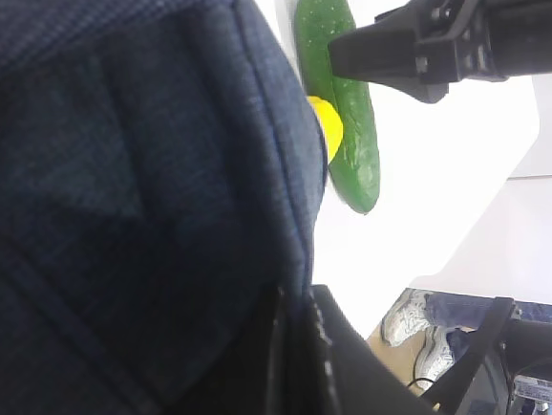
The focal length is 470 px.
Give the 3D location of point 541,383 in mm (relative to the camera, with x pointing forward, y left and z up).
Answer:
(556, -311, -207)

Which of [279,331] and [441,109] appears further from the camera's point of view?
[441,109]

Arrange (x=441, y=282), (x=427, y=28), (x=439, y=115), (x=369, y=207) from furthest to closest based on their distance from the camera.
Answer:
(x=441, y=282)
(x=439, y=115)
(x=369, y=207)
(x=427, y=28)

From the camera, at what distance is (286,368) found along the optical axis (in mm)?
89

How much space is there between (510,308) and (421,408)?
1.963 feet

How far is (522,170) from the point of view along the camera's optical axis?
98.2 cm

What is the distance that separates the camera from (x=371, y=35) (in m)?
0.274

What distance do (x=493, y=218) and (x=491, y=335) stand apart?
57.3 cm

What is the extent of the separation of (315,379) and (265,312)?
0.025 metres

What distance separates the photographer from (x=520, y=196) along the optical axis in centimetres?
101.6

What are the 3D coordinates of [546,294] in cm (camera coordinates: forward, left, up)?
(106.3, -61.2, -19.5)

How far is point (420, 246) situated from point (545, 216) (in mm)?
704

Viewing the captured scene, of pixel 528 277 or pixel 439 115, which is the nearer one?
pixel 439 115

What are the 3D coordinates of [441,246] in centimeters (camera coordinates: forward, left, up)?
(48.2, -17.0, -4.0)

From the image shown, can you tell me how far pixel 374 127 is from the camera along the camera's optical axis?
333 millimetres

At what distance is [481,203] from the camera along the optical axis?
552mm

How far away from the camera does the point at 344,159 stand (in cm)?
32.1

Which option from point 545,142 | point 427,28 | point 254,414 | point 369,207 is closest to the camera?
point 254,414

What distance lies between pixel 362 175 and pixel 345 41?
9.2cm

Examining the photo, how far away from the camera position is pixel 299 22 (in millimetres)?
308

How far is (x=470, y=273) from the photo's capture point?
115.9cm

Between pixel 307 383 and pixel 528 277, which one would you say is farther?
pixel 528 277

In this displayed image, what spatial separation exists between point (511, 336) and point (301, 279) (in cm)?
55.7
